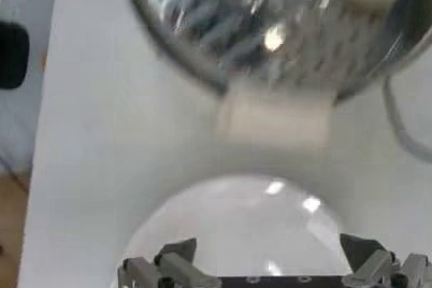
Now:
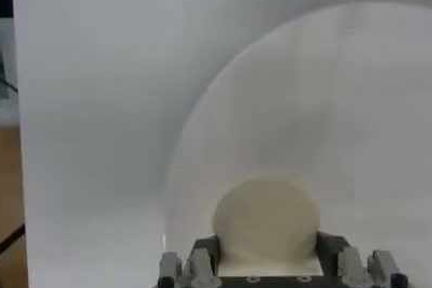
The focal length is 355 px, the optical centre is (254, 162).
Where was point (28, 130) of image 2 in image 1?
[30, 225]
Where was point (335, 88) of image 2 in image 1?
[227, 218]
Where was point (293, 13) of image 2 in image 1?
[208, 170]
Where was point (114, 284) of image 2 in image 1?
out of view
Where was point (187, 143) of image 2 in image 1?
[133, 245]
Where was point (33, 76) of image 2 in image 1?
[40, 192]
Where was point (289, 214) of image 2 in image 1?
out of view
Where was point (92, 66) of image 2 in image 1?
[79, 189]
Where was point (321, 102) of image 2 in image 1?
[218, 225]
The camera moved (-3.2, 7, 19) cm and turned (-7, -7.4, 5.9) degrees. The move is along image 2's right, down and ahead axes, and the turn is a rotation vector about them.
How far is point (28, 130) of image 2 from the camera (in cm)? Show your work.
Match in image 1: (30, 225)
Lens distortion: small
Without the rotation = (30, 225) rotated by (7, 7.4, -5.9) degrees = (97, 197)
Shift in x = 97 - 28 = 69 px
Pixels from centre = 97 - 254 = -157 px
Depth = (focal length · move right - pixels from centre · move ahead) / shift = (355 · (-3.2) - (-157) · 19) / 69 = (-1136 - (-2983)) / 69 = 1847 / 69 = 26.8 cm
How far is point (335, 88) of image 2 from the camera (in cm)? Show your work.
Match in image 1: (227, 218)
Lens distortion: small
Without the rotation = (227, 218) rotated by (7, 7.4, -5.9) degrees = (277, 174)
Shift in y = 174 - 88 = 86 px
Pixels from centre = 174 - 162 = 12 px
Depth = (focal length · move down - pixels from centre · move ahead) / shift = (355 · 7 - 12 · 19) / 86 = (2485 - 228) / 86 = 2257 / 86 = 26.2 cm
